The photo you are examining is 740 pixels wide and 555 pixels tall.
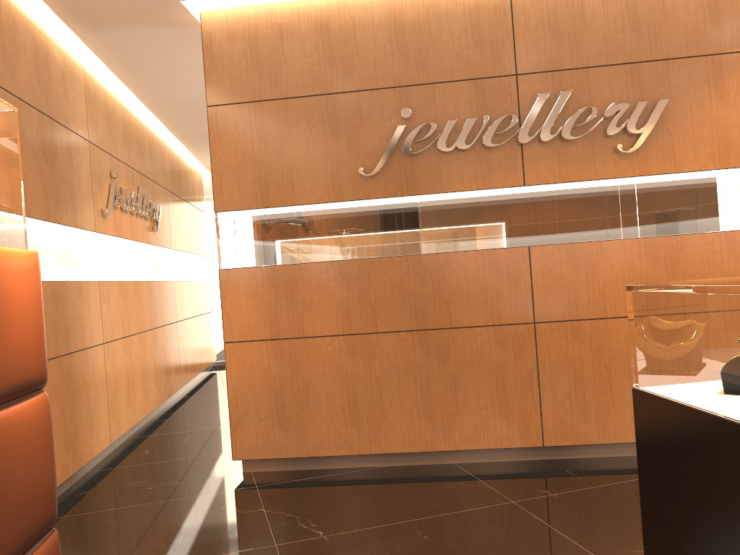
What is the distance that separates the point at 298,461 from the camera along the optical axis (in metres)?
4.51

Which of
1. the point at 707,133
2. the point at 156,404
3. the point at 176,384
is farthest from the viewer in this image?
the point at 176,384

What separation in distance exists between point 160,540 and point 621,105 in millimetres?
3799

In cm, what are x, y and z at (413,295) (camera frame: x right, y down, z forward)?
(30, 13, 437)

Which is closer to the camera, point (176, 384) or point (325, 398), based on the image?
point (325, 398)

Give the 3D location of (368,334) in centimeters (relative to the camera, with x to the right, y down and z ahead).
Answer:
(-1, 39, 440)

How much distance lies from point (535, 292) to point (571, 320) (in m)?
0.30

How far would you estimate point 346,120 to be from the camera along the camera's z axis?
4.41 meters

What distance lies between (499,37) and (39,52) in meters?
3.13

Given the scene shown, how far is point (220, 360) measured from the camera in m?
10.9

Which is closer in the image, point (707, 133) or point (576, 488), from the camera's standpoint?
point (576, 488)

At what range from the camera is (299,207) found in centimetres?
445

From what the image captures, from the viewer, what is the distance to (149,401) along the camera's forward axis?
653 centimetres

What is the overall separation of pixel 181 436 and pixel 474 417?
2.87 meters

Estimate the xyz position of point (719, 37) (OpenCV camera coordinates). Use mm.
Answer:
(2266, -1558, 4156)

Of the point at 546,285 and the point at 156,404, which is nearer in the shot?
the point at 546,285

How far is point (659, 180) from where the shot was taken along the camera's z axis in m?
4.20

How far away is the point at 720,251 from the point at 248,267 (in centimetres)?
314

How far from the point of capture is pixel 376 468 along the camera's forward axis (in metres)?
4.41

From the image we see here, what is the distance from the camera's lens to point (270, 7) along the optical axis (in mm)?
4451

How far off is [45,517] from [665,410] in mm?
2087

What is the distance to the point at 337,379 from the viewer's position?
4423 mm

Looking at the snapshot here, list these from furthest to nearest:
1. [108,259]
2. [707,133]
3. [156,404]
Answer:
[156,404] > [108,259] > [707,133]
